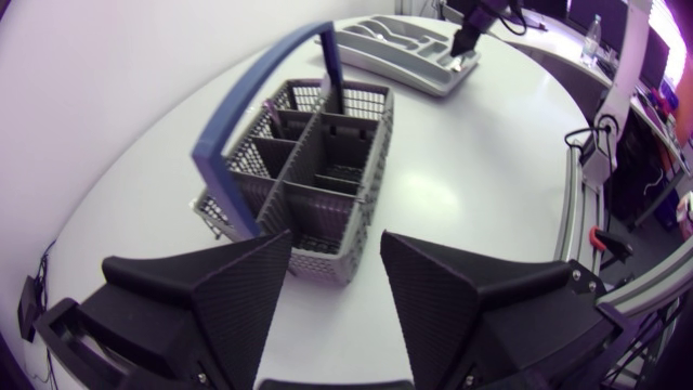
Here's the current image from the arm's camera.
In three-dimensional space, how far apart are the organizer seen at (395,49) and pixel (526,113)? 335 millimetres
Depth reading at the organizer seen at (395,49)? 506 millimetres
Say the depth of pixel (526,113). 406 millimetres
